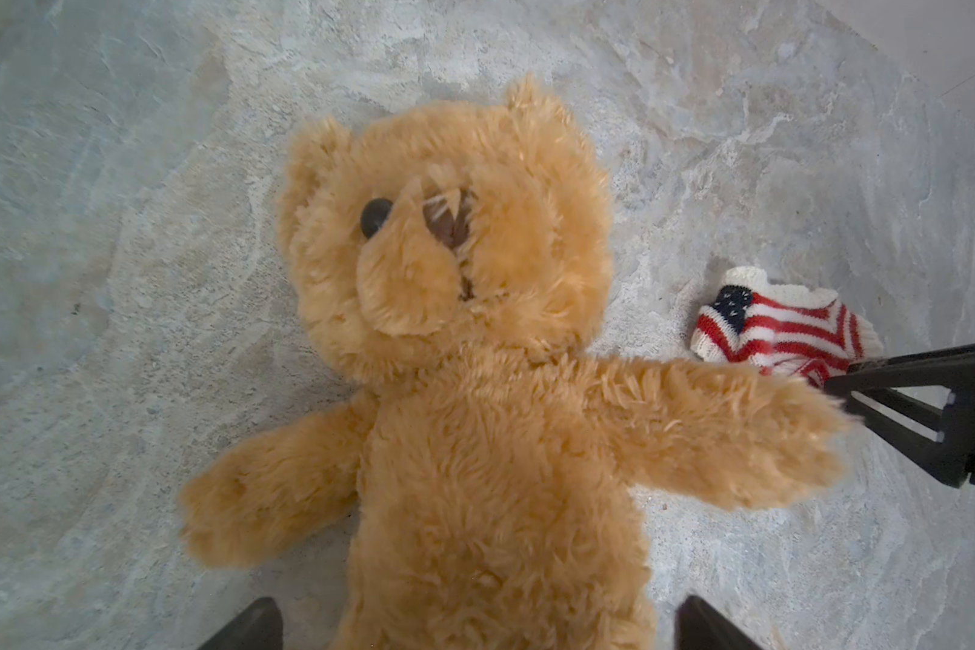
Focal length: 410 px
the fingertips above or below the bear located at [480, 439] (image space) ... below
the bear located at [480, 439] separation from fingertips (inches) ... 1.8
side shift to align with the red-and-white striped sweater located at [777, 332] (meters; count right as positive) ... 0.216
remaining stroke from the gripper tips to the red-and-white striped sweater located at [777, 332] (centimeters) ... 20.8
